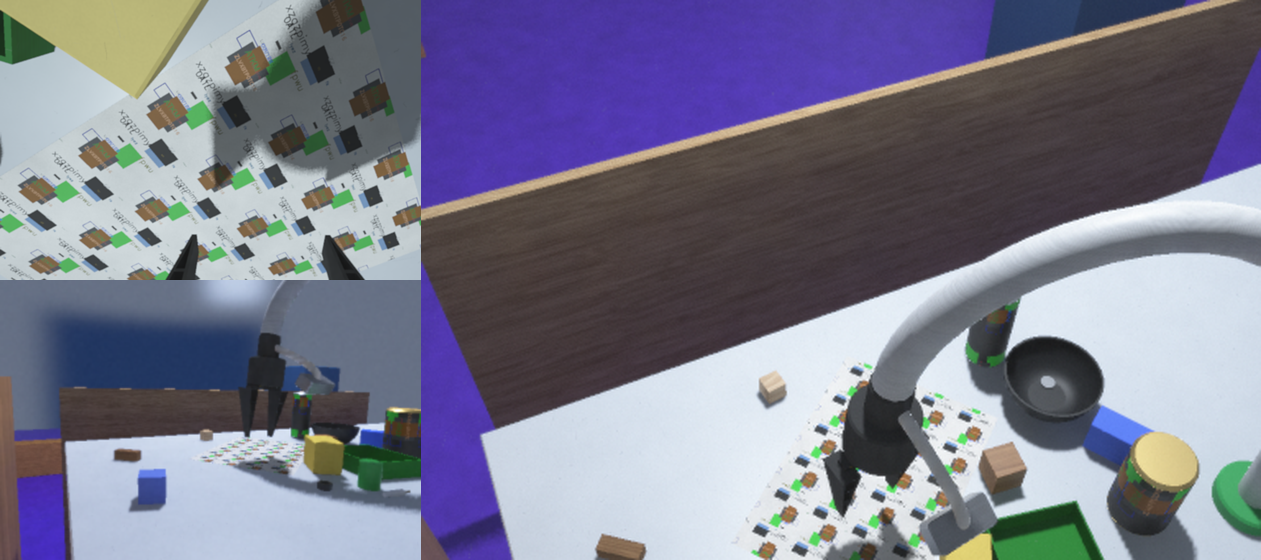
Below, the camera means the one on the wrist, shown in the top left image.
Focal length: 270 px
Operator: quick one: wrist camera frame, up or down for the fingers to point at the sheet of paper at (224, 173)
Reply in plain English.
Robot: Move up in the image.
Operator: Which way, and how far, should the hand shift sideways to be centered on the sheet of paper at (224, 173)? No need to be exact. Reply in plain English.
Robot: Roughly 21mm left for the sheet of paper at (224, 173).
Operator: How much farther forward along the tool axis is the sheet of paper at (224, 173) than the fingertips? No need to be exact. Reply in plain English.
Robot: Roughly 41mm ahead of the tips.
